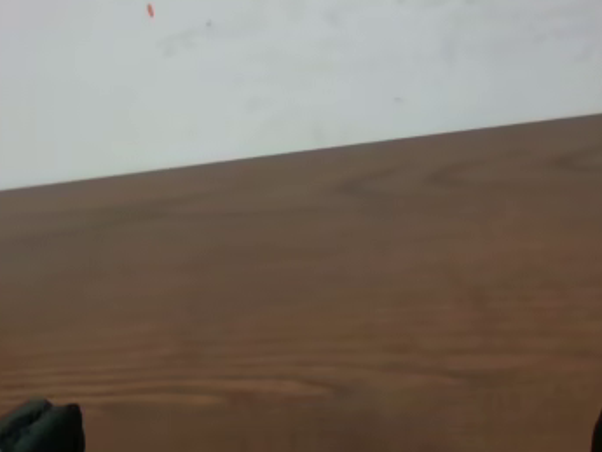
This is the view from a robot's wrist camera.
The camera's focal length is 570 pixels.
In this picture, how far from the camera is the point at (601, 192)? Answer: 0.445 m
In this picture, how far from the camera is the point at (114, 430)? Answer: 0.328 m
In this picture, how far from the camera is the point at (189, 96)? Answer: 0.603 m
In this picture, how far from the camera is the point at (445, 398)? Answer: 0.300 m
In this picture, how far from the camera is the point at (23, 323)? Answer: 0.437 m
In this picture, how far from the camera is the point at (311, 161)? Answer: 0.598 m
